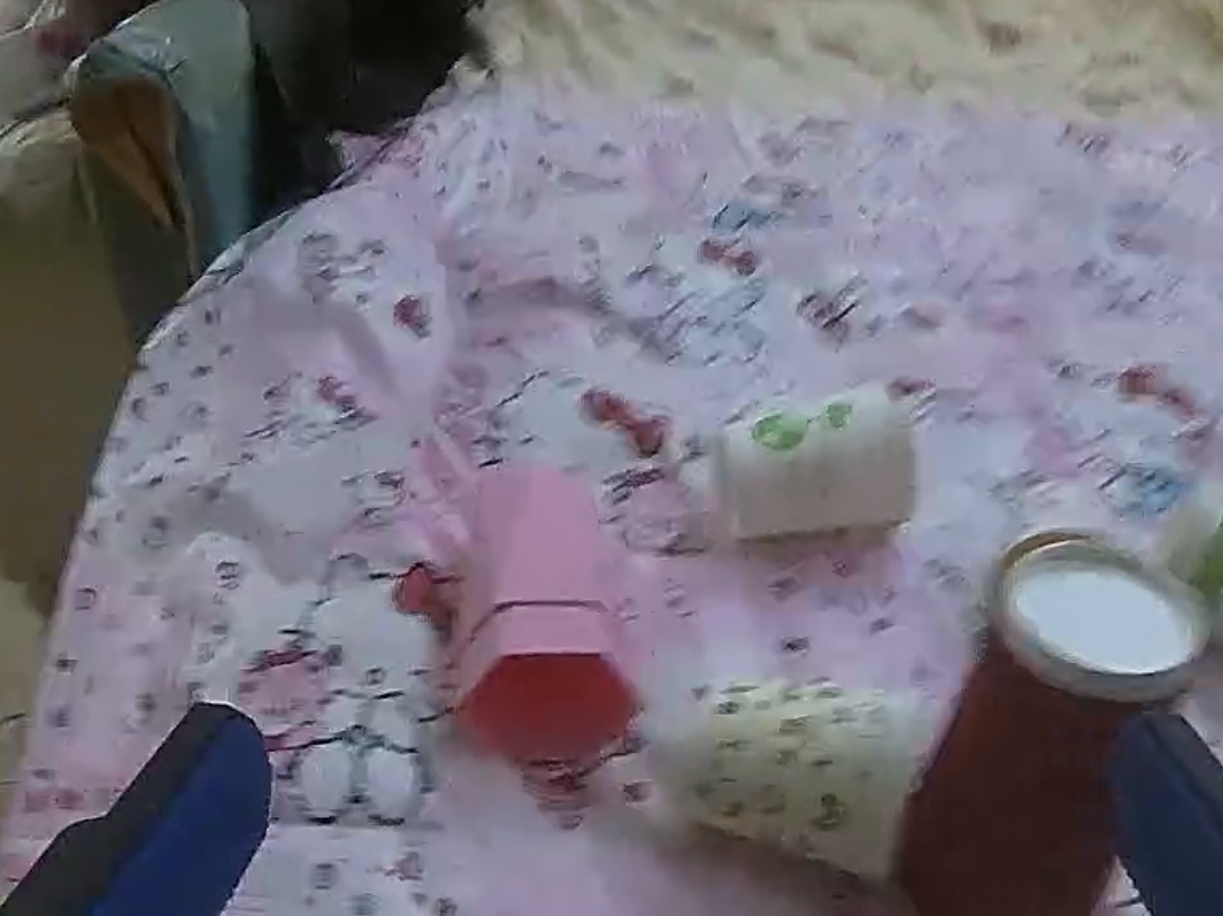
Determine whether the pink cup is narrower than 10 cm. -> yes
